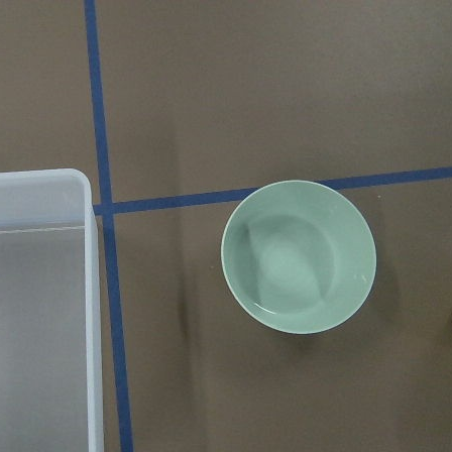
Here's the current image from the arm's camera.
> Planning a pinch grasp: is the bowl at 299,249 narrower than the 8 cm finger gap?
No
